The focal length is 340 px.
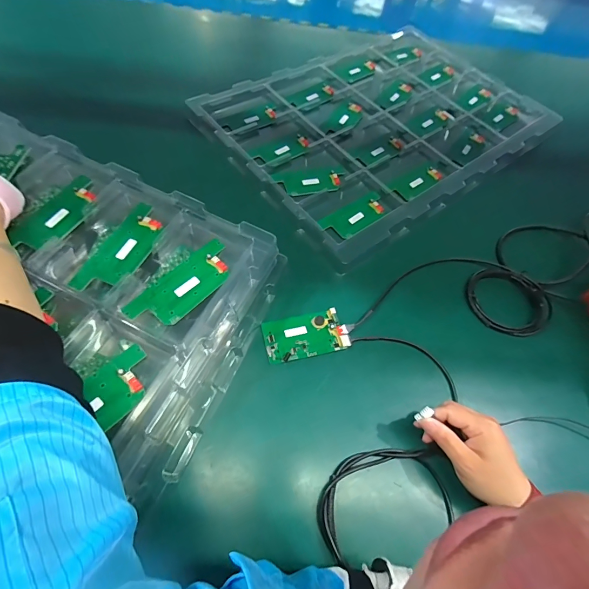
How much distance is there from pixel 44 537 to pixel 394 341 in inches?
15.91

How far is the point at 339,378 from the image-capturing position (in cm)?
44.2

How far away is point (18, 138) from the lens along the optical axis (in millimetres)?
463

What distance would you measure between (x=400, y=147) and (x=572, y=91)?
2.556 ft

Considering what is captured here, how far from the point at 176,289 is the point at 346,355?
23.1 cm

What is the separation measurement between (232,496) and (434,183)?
0.587 m

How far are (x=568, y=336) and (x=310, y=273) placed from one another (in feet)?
1.259

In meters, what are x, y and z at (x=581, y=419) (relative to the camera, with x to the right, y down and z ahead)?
(0.370, 0.160, 0.435)

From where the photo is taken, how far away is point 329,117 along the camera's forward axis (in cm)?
70.3

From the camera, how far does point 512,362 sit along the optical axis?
0.473 m

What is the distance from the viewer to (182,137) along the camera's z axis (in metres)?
0.744

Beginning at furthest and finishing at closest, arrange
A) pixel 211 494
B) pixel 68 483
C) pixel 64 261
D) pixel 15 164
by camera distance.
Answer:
1. pixel 15 164
2. pixel 64 261
3. pixel 211 494
4. pixel 68 483

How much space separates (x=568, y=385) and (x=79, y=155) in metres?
0.727

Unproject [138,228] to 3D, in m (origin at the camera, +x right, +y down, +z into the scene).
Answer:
(-0.196, -0.083, 0.425)

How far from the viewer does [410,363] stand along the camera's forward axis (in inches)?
17.93

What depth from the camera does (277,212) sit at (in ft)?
1.858

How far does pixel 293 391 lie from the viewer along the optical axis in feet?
1.419

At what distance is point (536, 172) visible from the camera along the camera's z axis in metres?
0.692

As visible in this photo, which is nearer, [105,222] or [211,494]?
[211,494]

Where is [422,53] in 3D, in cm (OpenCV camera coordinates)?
(31.8, -59.7, 83.6)

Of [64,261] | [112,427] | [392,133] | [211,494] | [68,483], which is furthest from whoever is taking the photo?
[392,133]

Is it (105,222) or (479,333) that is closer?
(105,222)

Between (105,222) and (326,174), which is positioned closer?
(105,222)
